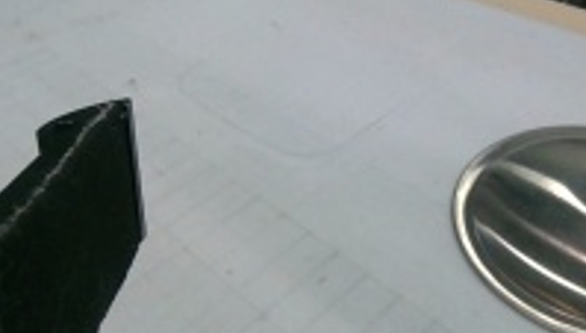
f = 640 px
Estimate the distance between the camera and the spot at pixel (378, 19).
0.484 m.
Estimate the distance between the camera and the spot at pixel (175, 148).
0.385 m.
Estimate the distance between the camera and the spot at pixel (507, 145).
0.351 m.
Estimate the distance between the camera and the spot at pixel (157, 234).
0.333 m.
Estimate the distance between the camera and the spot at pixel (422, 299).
0.285 m.
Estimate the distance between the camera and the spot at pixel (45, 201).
0.073 m.
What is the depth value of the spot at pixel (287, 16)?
0.500 m.
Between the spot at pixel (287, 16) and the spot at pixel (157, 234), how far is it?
0.236 m.
